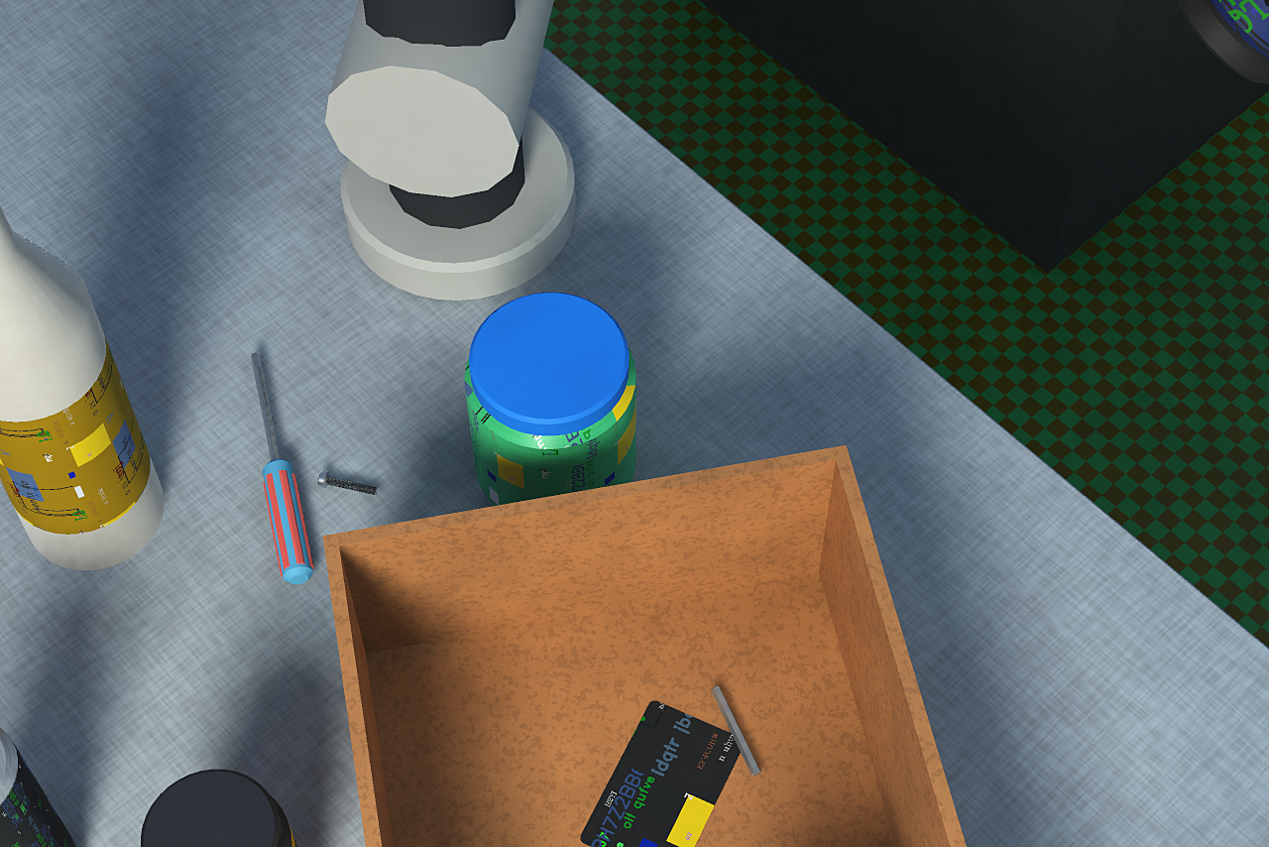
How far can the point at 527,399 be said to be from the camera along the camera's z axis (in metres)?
1.064

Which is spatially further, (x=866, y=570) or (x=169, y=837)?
(x=866, y=570)

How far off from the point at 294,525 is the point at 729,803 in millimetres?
278

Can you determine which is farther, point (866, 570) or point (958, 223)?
point (958, 223)

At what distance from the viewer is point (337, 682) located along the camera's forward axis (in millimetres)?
1099

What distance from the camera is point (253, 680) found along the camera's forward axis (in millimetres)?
1100

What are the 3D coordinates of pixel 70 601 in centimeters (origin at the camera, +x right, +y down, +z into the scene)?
(-30.3, 9.6, 112.5)

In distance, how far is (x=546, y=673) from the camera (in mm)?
1098

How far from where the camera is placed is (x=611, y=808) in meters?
1.057

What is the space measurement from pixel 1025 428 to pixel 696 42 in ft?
2.058

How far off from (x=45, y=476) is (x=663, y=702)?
1.100ft

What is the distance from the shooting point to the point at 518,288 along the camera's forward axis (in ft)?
4.055

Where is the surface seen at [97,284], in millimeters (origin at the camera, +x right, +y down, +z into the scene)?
(-317, -82, 1238)

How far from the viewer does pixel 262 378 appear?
1189 mm

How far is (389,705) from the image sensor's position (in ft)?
3.572

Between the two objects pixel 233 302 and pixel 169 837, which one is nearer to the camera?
pixel 169 837

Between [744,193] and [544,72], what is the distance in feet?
3.315
